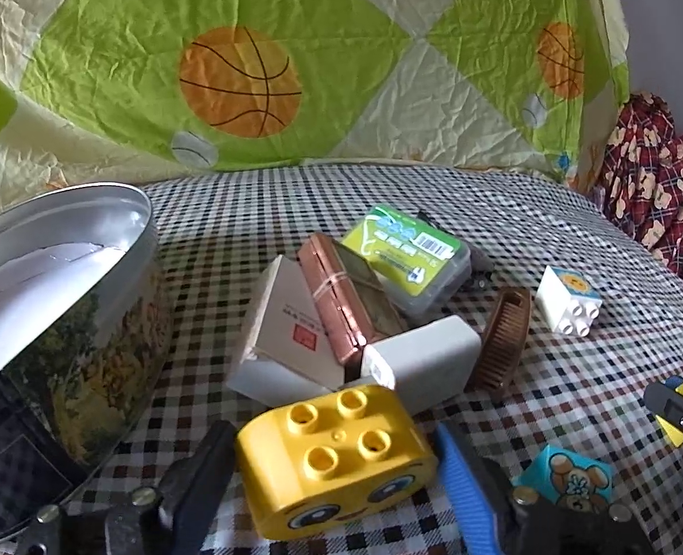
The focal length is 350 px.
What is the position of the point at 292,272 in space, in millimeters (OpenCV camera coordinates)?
(-24, -3, 174)

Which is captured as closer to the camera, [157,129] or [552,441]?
[552,441]

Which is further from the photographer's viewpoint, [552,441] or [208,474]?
[552,441]

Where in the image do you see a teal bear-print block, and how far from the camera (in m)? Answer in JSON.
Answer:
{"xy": [571, 480], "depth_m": 0.086}

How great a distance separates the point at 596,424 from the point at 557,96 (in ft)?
2.009

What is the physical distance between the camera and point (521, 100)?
50.1 cm

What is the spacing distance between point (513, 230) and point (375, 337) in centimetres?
28.9

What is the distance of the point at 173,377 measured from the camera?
0.154 m

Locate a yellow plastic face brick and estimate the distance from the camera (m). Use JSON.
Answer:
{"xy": [333, 460], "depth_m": 0.085}

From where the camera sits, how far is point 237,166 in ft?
1.526

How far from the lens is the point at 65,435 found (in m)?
0.090

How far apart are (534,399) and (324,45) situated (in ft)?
1.482

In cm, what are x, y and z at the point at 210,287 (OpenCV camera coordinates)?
(-8.7, 0.5, 22.3)

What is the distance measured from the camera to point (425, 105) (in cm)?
47.5

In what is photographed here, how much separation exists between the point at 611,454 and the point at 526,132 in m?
0.577

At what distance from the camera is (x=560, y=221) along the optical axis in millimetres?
403

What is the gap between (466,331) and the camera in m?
0.141

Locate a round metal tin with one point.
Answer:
(19, 362)

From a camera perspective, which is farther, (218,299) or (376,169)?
(376,169)

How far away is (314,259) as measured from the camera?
173mm
